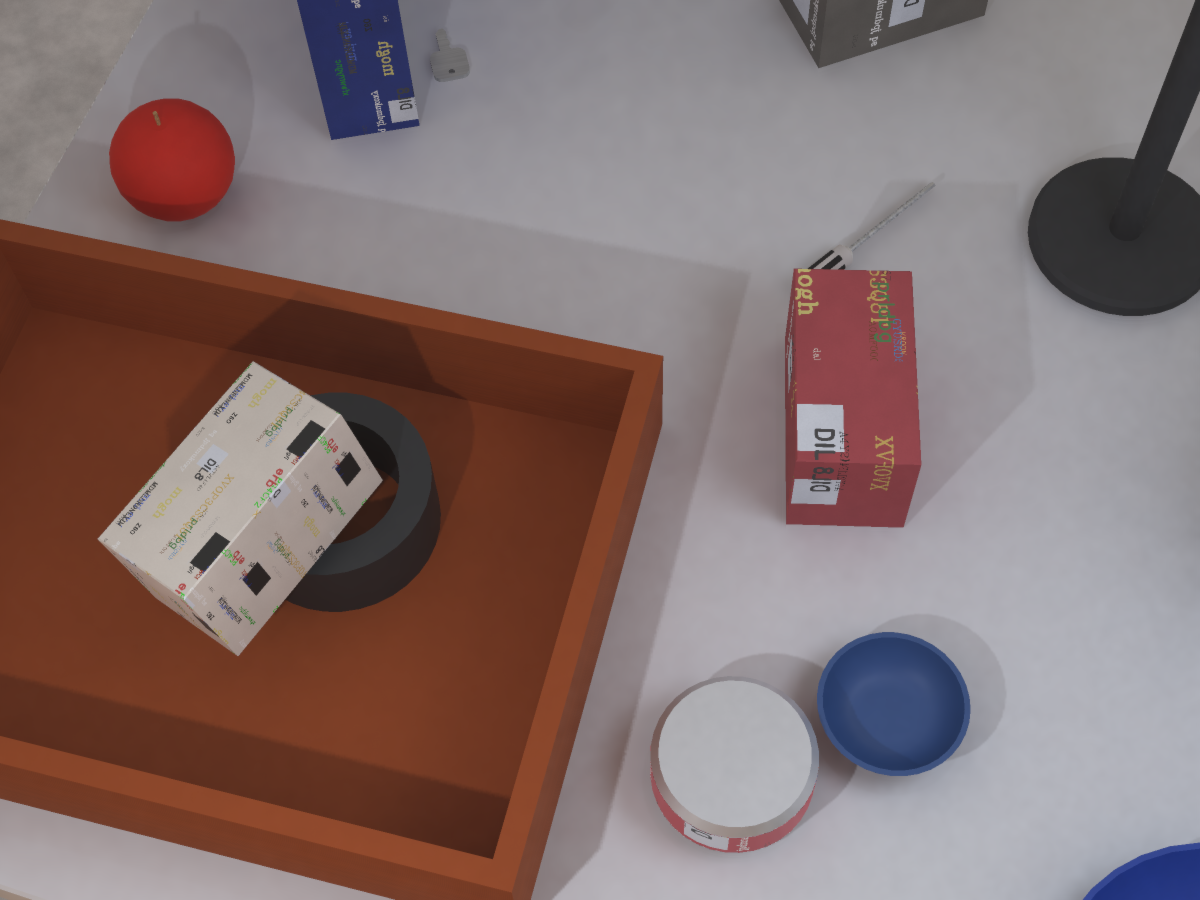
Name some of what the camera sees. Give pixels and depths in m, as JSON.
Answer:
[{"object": "can", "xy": [733, 764], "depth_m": 0.887}, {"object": "key", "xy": [448, 60], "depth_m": 1.155}]

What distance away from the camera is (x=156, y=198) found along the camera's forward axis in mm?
1056

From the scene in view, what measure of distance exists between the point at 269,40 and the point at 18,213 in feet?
2.940

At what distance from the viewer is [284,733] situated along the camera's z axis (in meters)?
0.934

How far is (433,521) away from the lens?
969 mm

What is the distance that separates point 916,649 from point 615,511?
6.92 inches

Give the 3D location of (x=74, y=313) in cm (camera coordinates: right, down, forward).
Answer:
(-31.5, -8.2, 106.1)

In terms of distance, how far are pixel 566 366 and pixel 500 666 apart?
0.546 feet

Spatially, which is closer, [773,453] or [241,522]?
[241,522]

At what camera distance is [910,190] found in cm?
109.9

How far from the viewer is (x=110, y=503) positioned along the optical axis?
1003 millimetres

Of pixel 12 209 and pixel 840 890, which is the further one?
pixel 12 209

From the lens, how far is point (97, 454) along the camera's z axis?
1019mm

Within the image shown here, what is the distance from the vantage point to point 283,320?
3.293ft

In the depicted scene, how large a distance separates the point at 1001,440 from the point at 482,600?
1.016 ft

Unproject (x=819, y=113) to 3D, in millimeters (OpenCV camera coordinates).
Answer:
(140, -215, 1130)

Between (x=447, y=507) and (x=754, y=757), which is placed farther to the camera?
(x=447, y=507)

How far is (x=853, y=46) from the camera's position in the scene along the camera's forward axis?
1142 millimetres
